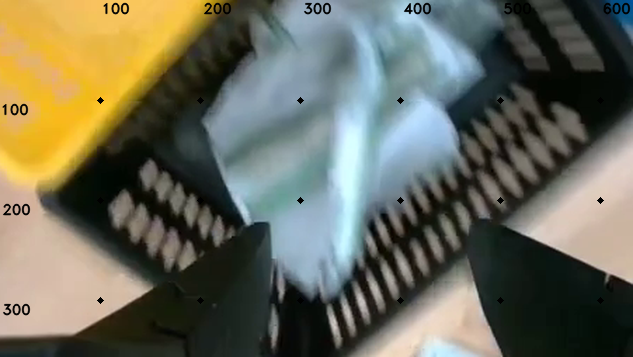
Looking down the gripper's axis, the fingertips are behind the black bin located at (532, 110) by 6.3 centimetres.
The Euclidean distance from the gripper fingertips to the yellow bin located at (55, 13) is 13.0 centimetres.
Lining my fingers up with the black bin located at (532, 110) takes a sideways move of 6.5 centimetres right.
